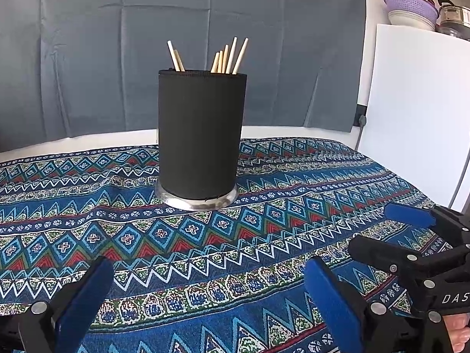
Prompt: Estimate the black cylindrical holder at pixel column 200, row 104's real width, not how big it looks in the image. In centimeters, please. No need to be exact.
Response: 10

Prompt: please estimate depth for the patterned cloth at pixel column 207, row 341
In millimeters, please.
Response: 150

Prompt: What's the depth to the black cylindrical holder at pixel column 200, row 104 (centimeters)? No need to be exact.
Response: 24

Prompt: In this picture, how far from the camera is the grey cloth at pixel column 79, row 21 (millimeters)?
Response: 369

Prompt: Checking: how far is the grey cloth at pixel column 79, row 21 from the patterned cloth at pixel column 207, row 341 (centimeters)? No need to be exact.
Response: 61

